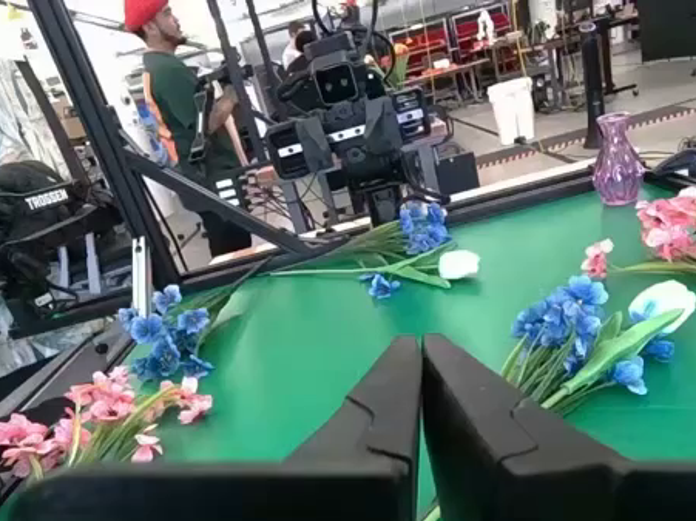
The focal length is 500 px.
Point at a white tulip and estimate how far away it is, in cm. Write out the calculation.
Position in the image: (460, 261)
Edge pixels: (439, 265), (477, 265)
Span in pixels = 477 − 439 = 38 px
Physical span ≈ 4.3 cm
Depth = focal length × physical span ÷ span in pixels = 500 × 4.3 ÷ 38 = 56.6 cm
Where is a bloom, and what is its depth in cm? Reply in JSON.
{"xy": [593, 259], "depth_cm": 46.9}
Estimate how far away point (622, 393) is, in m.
0.327
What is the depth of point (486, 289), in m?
0.513
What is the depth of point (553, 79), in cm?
478.5
